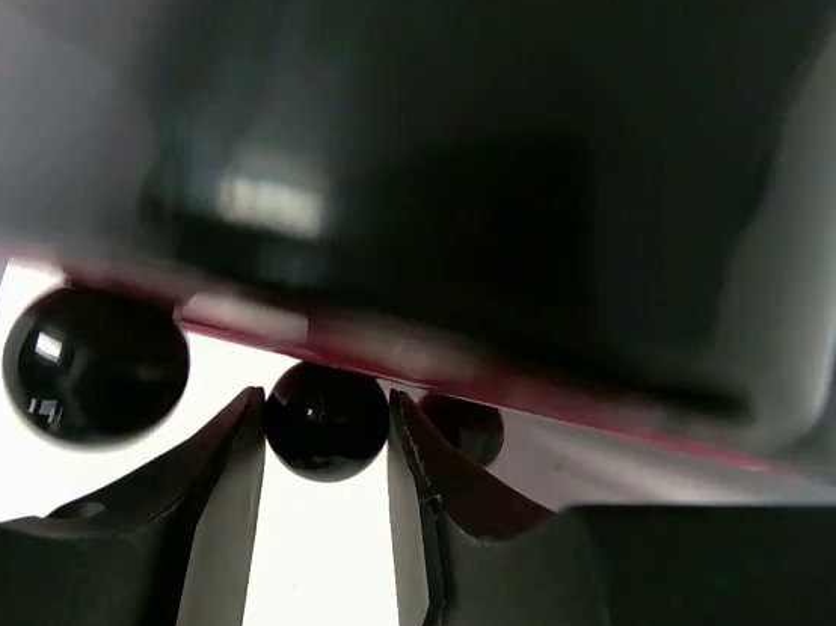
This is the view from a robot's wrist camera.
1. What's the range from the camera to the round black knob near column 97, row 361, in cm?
8.8 cm
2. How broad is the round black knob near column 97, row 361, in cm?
2.8 cm
